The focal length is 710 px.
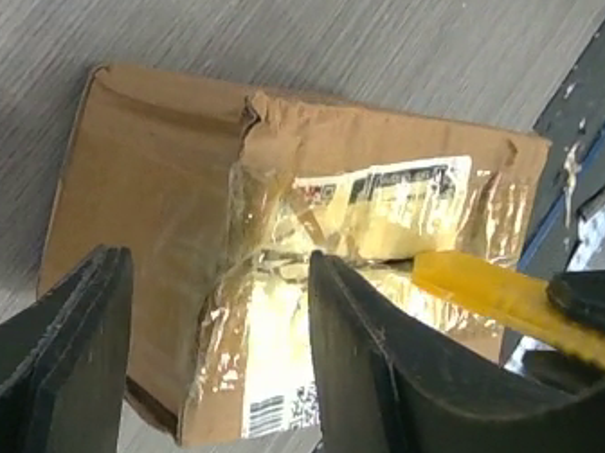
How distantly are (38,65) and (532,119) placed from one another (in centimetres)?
26.2

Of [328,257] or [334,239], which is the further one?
[334,239]

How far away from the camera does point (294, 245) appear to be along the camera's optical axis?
0.158 meters

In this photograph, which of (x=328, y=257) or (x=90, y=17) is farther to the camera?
(x=90, y=17)

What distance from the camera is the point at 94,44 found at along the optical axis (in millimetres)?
206

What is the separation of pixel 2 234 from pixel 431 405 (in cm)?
17.4

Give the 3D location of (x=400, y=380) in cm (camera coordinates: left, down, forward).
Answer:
(-1.1, 1.7, 8.1)

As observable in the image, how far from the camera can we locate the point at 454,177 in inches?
7.62

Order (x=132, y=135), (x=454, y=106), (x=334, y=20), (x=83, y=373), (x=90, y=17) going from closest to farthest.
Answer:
(x=83, y=373) < (x=132, y=135) < (x=90, y=17) < (x=334, y=20) < (x=454, y=106)

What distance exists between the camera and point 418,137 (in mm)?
179

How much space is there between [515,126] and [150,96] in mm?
241

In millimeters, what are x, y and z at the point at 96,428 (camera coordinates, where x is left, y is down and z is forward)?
(31, 30, 106)

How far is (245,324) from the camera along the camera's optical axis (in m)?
0.156

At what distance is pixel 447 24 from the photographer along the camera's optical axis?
1.006 feet

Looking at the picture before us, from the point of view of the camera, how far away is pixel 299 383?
0.572ft

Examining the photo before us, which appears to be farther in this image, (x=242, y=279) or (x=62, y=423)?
(x=242, y=279)

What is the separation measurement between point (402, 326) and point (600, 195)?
37.7 cm

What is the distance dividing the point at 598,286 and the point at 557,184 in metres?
0.259

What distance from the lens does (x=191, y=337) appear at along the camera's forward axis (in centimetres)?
15.1

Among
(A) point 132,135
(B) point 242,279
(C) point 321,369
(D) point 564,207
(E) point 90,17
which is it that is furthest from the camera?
(D) point 564,207

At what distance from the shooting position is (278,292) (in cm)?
16.0

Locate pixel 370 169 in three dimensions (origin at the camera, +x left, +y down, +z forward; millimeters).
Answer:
(-16, -14, 168)

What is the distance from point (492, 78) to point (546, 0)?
0.049m
